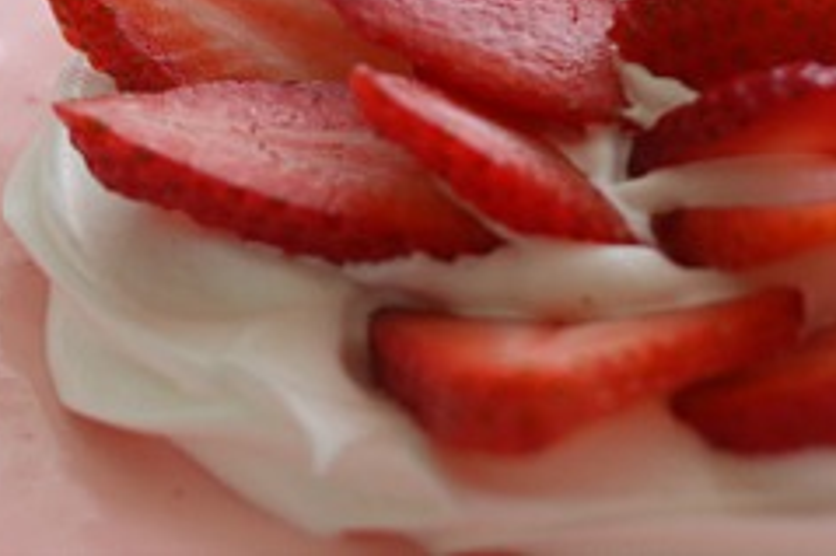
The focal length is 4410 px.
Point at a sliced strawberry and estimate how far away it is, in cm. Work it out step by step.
Location: (561, 365)
Edge pixels: (383, 389), (799, 330)
Size in the image = sqrt((799 - 383)^2 + (389 - 330)^2) = 420 px
Actual size ≈ 3.5 cm
Depth = focal length * actual size / size in the image = 4410 * 3.5 / 420 = 36.8 cm
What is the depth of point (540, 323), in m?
0.374
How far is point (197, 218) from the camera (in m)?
0.381
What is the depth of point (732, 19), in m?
0.381
